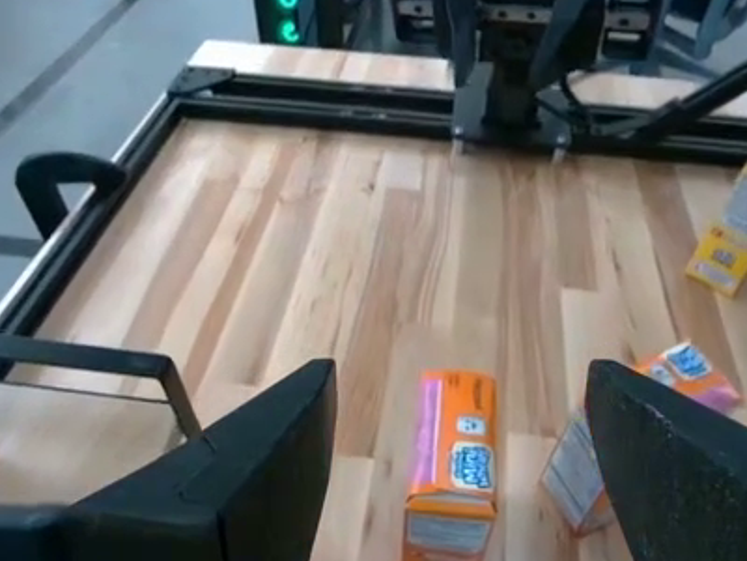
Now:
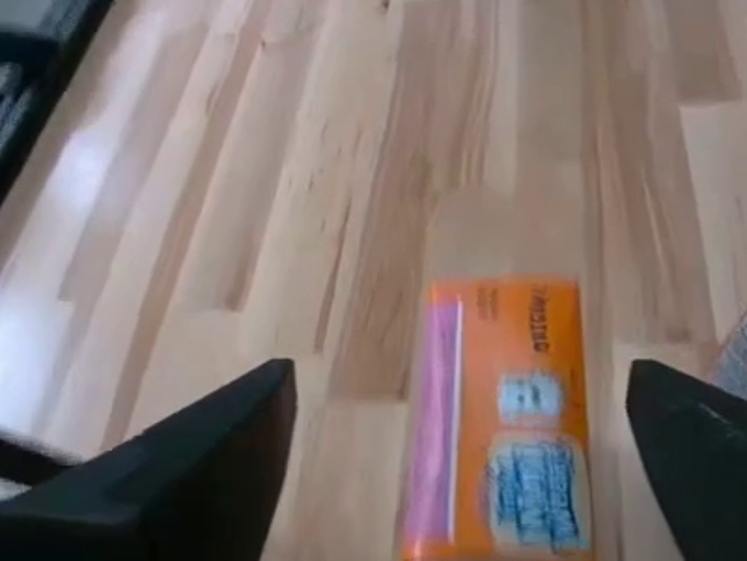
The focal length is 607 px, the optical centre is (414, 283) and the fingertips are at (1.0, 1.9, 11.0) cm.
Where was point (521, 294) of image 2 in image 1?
[470, 378]
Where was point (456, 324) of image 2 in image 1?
[438, 390]
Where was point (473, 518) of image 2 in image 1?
[444, 473]
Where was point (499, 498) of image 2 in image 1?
[456, 466]
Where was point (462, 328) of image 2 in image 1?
[440, 392]
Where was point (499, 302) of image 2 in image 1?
[459, 381]
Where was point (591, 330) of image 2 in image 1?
[498, 415]
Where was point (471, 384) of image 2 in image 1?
[444, 417]
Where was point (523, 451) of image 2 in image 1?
[467, 448]
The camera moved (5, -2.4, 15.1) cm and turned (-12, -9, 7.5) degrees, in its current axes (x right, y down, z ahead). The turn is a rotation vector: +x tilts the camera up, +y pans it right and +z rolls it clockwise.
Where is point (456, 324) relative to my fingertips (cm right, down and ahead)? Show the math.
In image 1: (438, 390)
Lens distortion: small
Without the rotation = (438, 390) rotated by (12, 9, -7.5) degrees = (540, 252)
Disparity in x = 540 - 456 = 84 px
Pixels from centre = 540 - 414 = 126 px
Depth = (focal length * move right - pixels from centre * move ahead) / disparity = (607 * 5 - 126 * 15.1) / 84 = (3035 - 1902.6) / 84 = 1132.4 / 84 = 13.5 cm
Right of the camera = (x - centre x) * depth / focal length = (456 - 414) * 13.5 / 607 = 0.9 cm
Down from the camera = (y - centre y) * depth / focal length = (324 - 283) * 13.5 / 607 = 0.9 cm
Offset = (right, down, depth) - fingertips = (0.9, 0.9, 13.5) - (1.0, 1.9, 11.0) = (-0.1, -1.0, 2.5) cm
Between the fingers? no
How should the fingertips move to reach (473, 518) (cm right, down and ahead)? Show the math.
In image 1: (444, 473)
Lens distortion: small
Without the rotation = (444, 473) rotated by (12, 9, -7.5) degrees = (554, 331)
Disparity in y = 331 - 518 = -187 px
Pixels from centre = 331 - 283 = 48 px
Depth = (focal length * move down - pixels from centre * move ahead) / disparity = (607 * (-2.4) - 48 * 15.1) / (-187) = (-1456.8 - 724.8) / (-187) = -2181.6 / (-187) = 11.7 cm
Right of the camera = (x - centre x) * depth / focal length = (473 - 414) * 11.7 / 607 = 1.1 cm
Down from the camera = (y - centre y) * depth / focal length = (518 - 283) * 11.7 / 607 = 4.5 cm
Offset = (right, down, depth) - fingertips = (1.1, 4.5, 11.7) - (1.0, 1.9, 11.0) = (0.1, 2.6, 0.7) cm
Between the fingers? no
